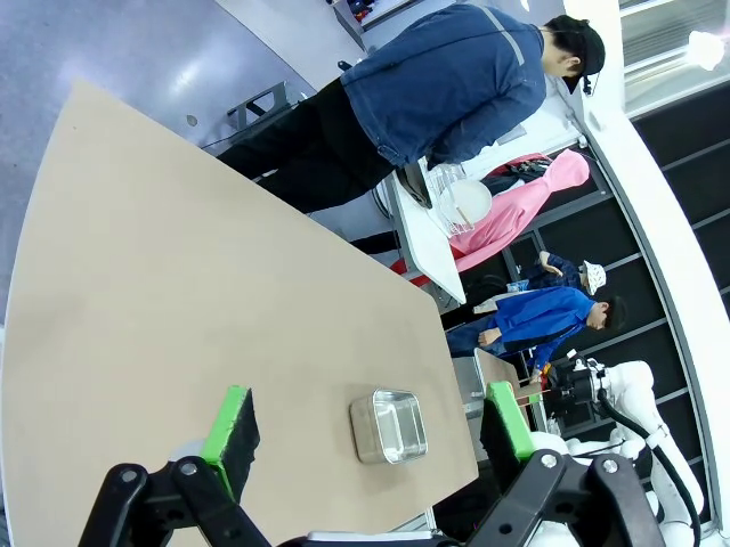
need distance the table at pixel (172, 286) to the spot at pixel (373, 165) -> 0.82 m
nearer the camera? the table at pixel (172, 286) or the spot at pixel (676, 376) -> The table at pixel (172, 286)
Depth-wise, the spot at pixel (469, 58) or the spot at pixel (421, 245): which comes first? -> The spot at pixel (469, 58)
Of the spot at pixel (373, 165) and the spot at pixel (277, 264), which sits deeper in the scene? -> The spot at pixel (373, 165)
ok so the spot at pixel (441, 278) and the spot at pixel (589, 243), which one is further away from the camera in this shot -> The spot at pixel (589, 243)
